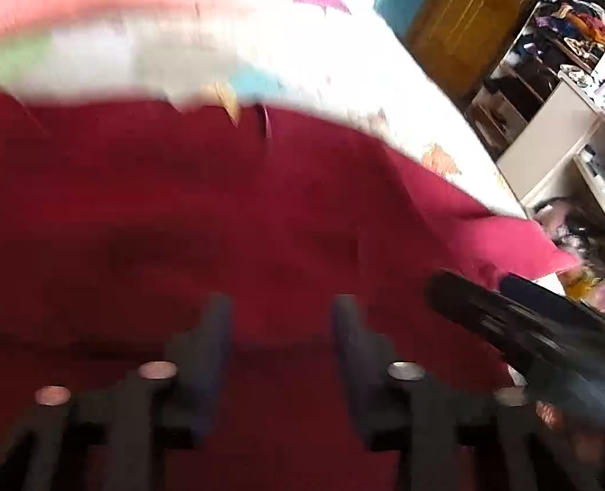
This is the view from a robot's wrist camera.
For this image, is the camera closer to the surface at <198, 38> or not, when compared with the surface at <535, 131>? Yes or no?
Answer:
yes
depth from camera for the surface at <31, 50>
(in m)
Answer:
0.230 metres
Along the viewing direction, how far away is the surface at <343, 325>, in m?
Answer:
0.107 metres
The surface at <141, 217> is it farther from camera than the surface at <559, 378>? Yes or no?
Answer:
yes
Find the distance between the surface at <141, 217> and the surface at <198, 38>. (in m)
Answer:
0.267 metres
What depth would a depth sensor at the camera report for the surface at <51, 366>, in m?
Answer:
0.122 metres
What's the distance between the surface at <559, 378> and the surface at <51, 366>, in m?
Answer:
0.198 metres
